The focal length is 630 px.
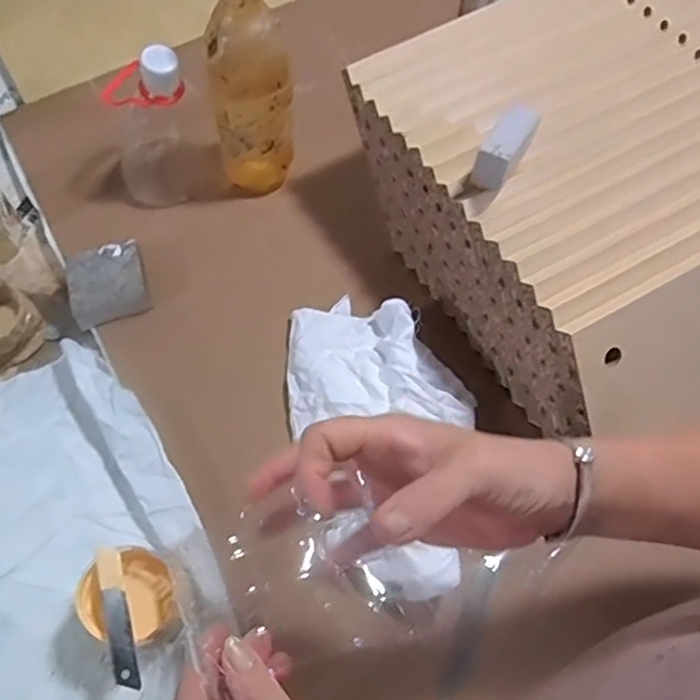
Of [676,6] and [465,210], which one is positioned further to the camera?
[676,6]

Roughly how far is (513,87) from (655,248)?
180 mm

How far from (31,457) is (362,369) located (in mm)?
304

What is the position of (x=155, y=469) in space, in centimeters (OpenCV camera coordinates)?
(-16.0, 9.9, 49.9)

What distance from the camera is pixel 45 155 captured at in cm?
66.5

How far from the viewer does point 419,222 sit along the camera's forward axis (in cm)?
55.6

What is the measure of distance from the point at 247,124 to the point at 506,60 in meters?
0.224

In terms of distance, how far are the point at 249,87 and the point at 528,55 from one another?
236 mm

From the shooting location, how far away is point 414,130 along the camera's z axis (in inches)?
20.27

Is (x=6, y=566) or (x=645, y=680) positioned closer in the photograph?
(x=645, y=680)

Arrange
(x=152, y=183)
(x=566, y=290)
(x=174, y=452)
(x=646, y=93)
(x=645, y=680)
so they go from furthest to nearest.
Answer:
1. (x=152, y=183)
2. (x=646, y=93)
3. (x=174, y=452)
4. (x=566, y=290)
5. (x=645, y=680)

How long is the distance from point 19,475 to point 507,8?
23.18 inches

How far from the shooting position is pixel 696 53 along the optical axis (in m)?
0.574

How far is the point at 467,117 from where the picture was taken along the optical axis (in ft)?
1.725

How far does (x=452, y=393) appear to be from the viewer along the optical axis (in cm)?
54.0

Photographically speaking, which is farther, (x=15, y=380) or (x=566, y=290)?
(x=15, y=380)

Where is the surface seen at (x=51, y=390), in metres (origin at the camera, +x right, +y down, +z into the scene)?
(-0.277, 0.038, 0.564)

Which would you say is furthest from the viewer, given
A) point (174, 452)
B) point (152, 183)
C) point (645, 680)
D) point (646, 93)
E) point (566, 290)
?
point (152, 183)

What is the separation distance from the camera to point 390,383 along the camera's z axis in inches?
19.99

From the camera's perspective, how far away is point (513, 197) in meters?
0.488

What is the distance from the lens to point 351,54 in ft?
2.643

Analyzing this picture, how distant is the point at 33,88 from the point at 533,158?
56.9cm

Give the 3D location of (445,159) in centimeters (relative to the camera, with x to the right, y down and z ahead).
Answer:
(7.1, -14.2, 50.0)
